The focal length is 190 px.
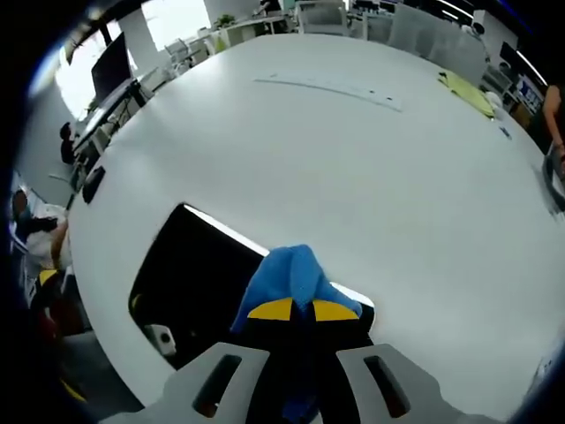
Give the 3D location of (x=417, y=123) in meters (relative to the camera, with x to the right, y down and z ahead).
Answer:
(0.189, -0.142, 0.214)

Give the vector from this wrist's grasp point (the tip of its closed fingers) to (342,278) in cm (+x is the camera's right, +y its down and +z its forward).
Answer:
(2.8, -0.4, 1.4)

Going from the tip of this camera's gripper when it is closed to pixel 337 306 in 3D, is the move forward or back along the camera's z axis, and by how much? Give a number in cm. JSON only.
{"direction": "back", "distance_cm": 3.2}

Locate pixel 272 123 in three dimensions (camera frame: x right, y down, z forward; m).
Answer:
(-0.030, -0.125, 0.230)

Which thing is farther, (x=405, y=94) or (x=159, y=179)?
(x=405, y=94)

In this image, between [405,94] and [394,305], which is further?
[405,94]

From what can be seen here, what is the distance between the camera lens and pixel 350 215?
0.16 m

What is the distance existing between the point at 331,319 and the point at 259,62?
55.4 cm

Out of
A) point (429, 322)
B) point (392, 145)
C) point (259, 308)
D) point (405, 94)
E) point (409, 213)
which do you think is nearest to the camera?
point (259, 308)

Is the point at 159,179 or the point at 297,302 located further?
the point at 159,179

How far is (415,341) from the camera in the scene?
4.27 inches

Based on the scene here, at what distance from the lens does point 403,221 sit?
15.6 centimetres

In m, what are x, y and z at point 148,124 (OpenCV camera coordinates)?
(-0.356, -0.225, 0.310)

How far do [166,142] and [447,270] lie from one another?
16.98 inches

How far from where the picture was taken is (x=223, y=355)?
0.05 metres

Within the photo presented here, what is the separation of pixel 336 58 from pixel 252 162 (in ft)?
1.31

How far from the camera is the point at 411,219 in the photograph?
15.6cm

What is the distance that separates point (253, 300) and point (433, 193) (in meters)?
0.21

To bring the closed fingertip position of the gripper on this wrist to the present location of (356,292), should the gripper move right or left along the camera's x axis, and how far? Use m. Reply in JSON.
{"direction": "right", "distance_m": 0.038}

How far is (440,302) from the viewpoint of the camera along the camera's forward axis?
11.9 cm

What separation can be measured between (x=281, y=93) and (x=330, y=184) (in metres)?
0.20

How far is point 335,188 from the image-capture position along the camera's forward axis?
0.18 m

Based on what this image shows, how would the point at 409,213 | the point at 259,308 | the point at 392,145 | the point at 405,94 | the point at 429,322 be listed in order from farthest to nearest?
1. the point at 405,94
2. the point at 392,145
3. the point at 409,213
4. the point at 429,322
5. the point at 259,308

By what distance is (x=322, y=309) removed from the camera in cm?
9.2

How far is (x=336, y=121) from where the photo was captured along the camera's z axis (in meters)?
0.22

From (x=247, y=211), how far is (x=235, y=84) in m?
0.32

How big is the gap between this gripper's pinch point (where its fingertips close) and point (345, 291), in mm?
30
